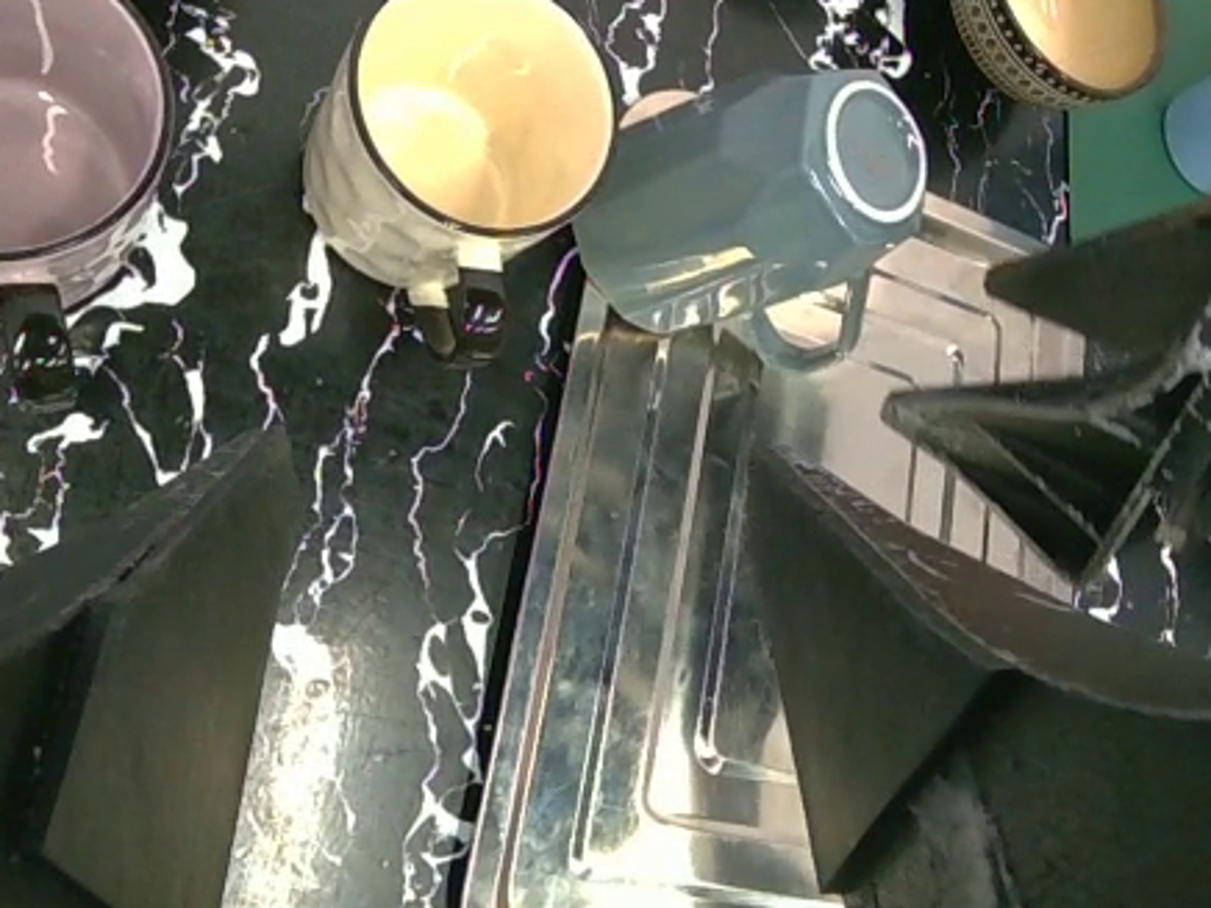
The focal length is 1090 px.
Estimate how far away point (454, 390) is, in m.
0.398
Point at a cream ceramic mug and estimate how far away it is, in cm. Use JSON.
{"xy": [465, 120], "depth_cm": 40.8}
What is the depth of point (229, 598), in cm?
11.5
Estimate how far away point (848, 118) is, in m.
0.341
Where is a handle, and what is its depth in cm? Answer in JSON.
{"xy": [40, 354], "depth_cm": 27.7}
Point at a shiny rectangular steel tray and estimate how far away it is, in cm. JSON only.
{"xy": [642, 839], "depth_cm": 38.8}
